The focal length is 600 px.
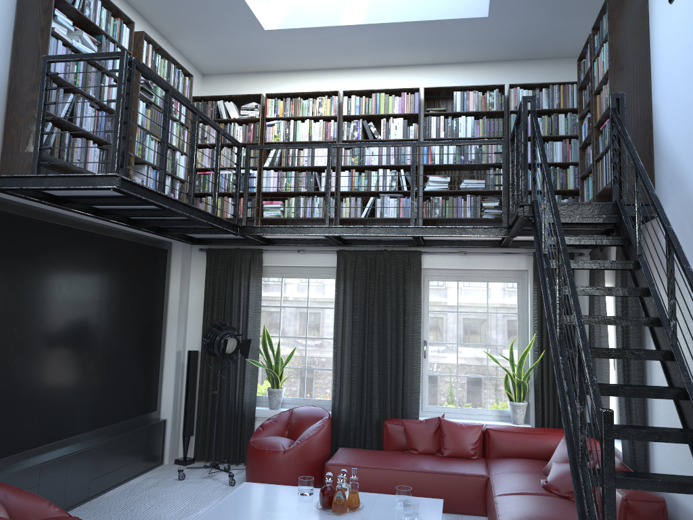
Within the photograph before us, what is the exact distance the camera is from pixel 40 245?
4.68 m

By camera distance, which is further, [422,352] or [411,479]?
[422,352]

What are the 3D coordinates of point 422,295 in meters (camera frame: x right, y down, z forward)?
(0.84, 0.66, 6.64)

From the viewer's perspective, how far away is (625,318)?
11.1 feet

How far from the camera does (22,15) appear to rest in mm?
4226

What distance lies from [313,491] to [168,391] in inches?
100

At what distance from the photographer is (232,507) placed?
4.41 m

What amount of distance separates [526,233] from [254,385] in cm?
335

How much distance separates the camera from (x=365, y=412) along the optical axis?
6.35 m

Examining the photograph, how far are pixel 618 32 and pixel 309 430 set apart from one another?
437 centimetres

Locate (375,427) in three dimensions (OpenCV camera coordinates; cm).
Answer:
(31, 201, 630)

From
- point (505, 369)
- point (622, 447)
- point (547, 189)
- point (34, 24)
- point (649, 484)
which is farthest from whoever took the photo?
point (505, 369)

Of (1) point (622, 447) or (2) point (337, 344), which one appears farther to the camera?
(2) point (337, 344)

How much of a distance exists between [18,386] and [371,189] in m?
3.76

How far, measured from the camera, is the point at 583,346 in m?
2.61

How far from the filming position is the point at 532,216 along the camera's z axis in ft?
14.4

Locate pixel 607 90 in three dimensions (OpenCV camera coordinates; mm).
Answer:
(2029, -1132, 4664)

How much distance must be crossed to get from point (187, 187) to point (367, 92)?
233cm

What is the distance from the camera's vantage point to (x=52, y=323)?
15.8ft

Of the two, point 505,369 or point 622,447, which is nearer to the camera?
point 622,447

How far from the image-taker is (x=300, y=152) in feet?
22.0

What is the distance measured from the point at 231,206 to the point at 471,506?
391 cm

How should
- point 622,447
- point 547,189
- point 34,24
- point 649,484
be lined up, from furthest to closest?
point 622,447 → point 34,24 → point 547,189 → point 649,484
